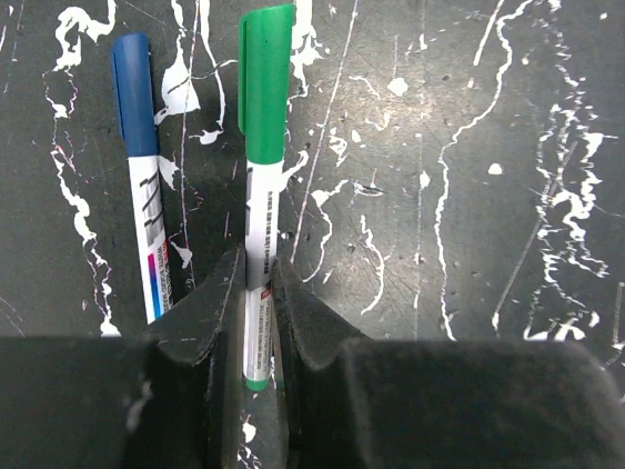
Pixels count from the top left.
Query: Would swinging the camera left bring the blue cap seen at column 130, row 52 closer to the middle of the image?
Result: yes
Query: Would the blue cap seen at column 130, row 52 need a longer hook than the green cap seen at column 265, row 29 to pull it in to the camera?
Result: yes
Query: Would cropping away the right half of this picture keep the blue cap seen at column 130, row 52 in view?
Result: yes
